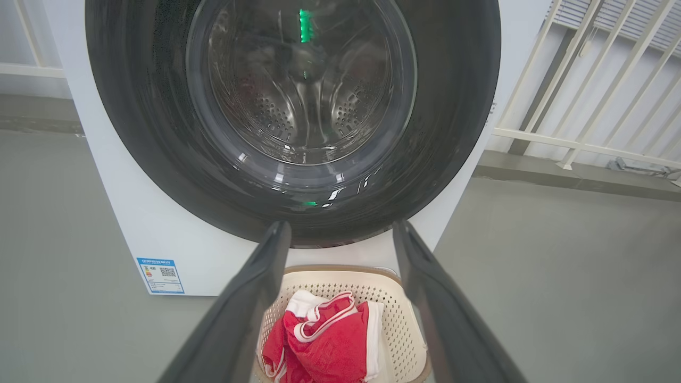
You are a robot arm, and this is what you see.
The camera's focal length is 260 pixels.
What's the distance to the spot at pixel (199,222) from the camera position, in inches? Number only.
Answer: 16.9
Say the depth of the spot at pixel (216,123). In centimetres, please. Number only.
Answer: 37.1
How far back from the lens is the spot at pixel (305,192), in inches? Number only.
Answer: 17.5
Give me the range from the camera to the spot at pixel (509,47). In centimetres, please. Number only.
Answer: 32.3
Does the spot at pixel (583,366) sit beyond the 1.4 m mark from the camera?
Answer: No
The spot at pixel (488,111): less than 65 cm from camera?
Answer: Yes
